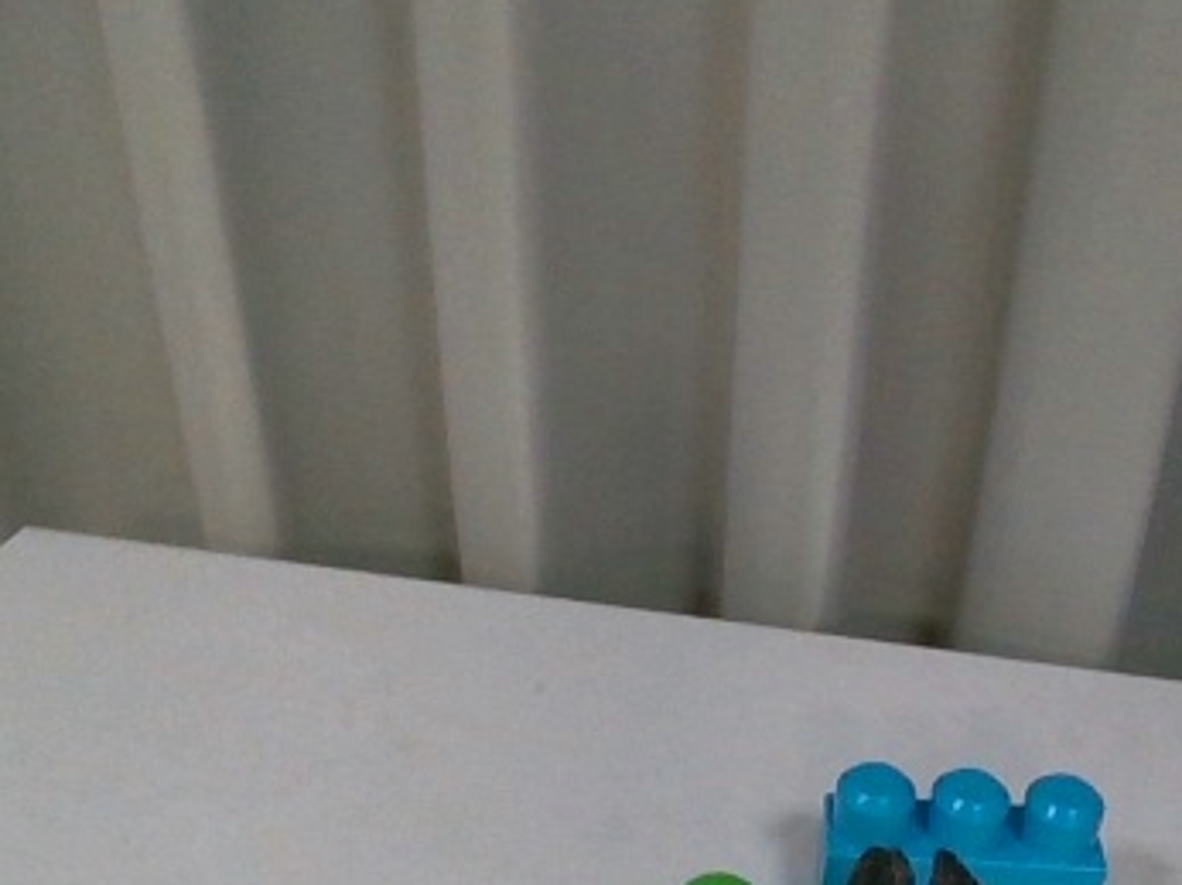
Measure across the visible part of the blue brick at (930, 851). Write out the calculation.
Physical size ≈ 9.6 cm
Endpoints: (826, 844), (1105, 864)
Size in the image = sqrt((1105 - 826)^2 + (864 - 844)^2) = 280 px
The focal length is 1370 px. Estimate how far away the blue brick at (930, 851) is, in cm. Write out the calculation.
Distance = focal length * physical size / size in the image = 1370 * 9.6 / 280 = 47.0 cm
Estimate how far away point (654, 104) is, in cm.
58.8
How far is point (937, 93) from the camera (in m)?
0.571
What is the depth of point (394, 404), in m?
0.686
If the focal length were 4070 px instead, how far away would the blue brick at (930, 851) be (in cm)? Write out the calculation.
Distance = focal length * physical size / size in the image = 4070 * 9.6 / 280 = 139.5 cm
